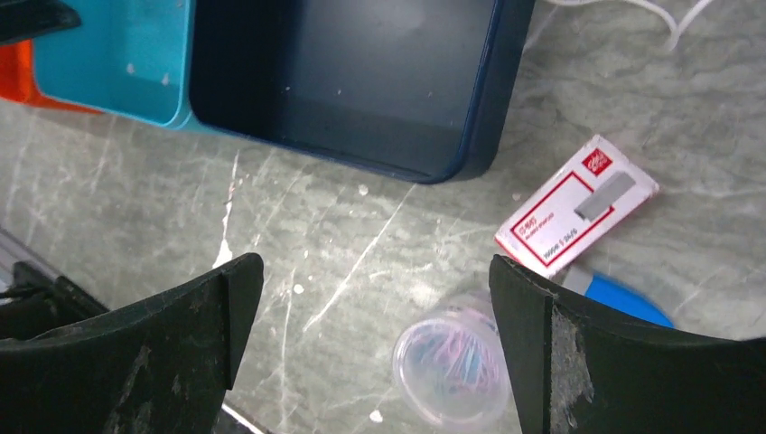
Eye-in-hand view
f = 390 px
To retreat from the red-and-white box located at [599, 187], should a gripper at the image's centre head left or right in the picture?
Left.
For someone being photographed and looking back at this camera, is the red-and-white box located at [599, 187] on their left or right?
Left.
